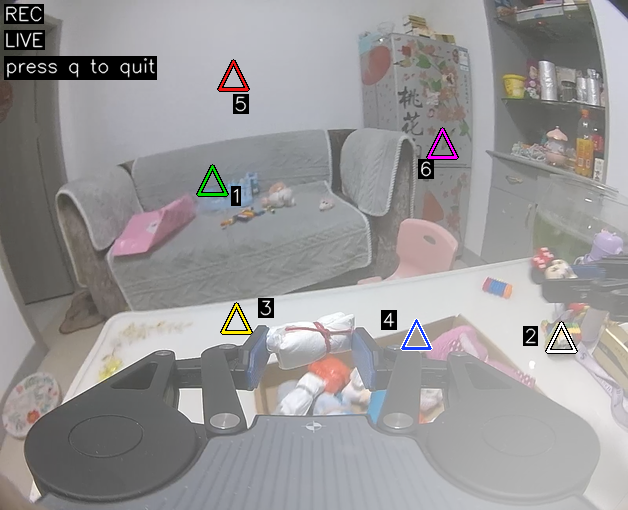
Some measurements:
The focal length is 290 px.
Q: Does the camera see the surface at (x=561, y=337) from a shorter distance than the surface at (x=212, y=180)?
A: yes
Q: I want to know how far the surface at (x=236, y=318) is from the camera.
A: about 20.8 inches
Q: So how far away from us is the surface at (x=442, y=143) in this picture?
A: about 52.1 inches
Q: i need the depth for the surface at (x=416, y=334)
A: about 15.9 inches
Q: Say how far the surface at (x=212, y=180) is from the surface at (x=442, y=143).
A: about 49.3 inches
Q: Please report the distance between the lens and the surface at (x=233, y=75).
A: about 55.2 inches
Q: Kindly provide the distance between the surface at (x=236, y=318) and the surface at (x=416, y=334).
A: about 12.6 inches
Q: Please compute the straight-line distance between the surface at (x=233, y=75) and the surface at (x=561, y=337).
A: about 72.8 inches
